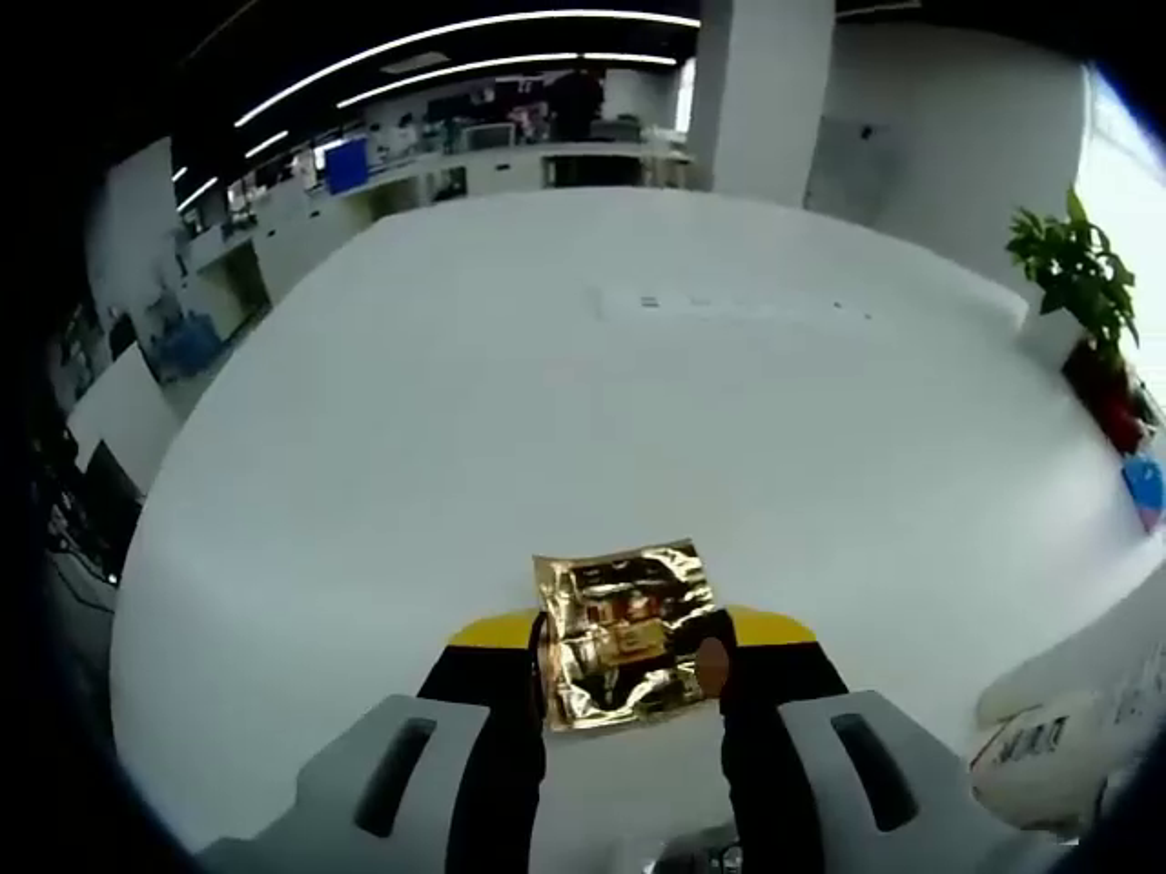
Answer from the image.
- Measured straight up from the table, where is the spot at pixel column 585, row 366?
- 0 mm
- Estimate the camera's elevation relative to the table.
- 140 mm
